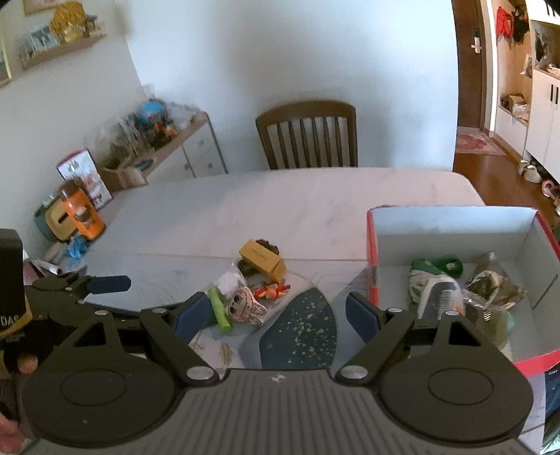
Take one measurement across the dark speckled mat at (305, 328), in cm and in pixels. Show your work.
Real span ~ 9.0 cm
Edges: (267, 329), (337, 328)
Span in the image = sqrt((337 - 267)**2 + (329 - 328)**2) = 70 px
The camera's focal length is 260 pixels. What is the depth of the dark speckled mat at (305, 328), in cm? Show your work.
Distance = focal length * real span / span in the image = 260 * 9.0 / 70 = 33.4 cm
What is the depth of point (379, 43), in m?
0.81
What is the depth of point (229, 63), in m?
0.99
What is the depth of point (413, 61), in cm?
82.6
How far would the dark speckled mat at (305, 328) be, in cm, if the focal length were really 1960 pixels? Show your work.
Distance = focal length * real span / span in the image = 1960 * 9.0 / 70 = 252.0 cm
